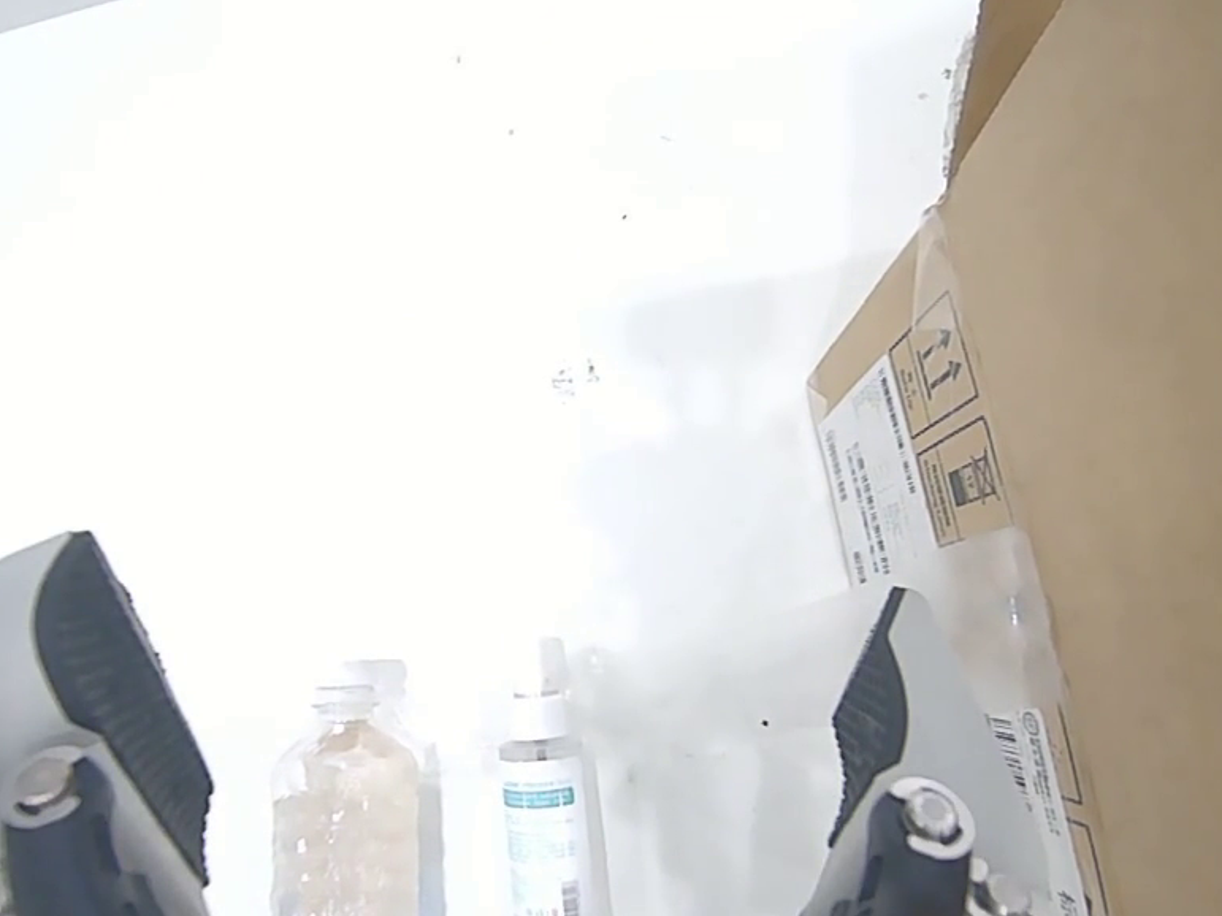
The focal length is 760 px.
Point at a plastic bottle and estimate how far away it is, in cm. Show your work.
Location: (343, 908)
Edges: (274, 850), (416, 849)
Apparent span = √((416 − 274)² + (850 − 849)²) = 142 px
Physical span ≈ 6.4 cm
Depth = focal length × physical span ÷ apparent span = 760 × 6.4 ÷ 142 = 34.3 cm
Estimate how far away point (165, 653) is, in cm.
39.9
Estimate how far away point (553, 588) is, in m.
0.376
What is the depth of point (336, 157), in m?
0.414
